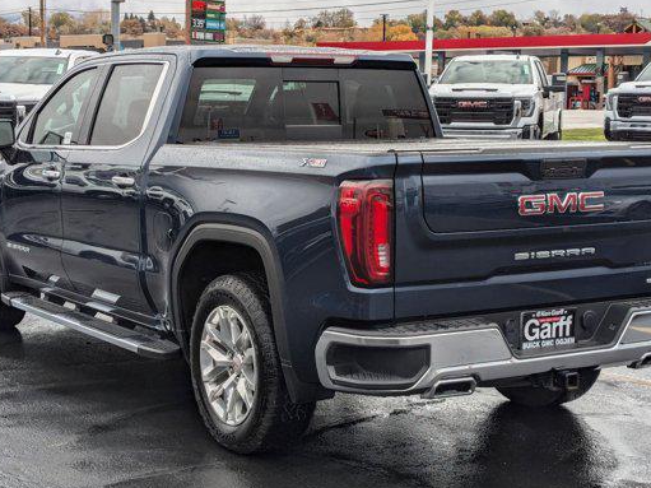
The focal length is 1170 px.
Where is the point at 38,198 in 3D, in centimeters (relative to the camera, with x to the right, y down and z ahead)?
(-176, -28, 718)

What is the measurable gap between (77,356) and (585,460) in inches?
140

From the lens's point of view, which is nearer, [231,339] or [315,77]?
[231,339]

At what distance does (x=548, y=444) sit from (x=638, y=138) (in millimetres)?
19081

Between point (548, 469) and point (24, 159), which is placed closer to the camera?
point (548, 469)

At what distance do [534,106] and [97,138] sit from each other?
15796mm

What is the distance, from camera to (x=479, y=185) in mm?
4820

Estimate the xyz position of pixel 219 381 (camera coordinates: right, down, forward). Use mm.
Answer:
(-505, 657, 5588)

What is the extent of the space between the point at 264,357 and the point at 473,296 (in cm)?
97

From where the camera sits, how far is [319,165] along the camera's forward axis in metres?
4.84

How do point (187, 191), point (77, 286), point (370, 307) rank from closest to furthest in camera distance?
1. point (370, 307)
2. point (187, 191)
3. point (77, 286)

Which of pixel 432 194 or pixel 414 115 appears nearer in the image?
pixel 432 194

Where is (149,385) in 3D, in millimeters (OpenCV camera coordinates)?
(-1023, 823, 6807)

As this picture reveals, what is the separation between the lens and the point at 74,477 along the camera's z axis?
5.12 meters

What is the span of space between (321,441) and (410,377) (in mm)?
1200

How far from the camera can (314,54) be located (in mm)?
6584

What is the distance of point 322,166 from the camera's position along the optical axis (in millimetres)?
4812

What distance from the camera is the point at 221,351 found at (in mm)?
5532

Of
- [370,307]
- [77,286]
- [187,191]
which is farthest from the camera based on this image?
[77,286]

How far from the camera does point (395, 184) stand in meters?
4.65

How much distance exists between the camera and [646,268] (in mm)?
5398

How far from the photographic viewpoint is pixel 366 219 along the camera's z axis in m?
4.64

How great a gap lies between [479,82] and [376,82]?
52.8ft
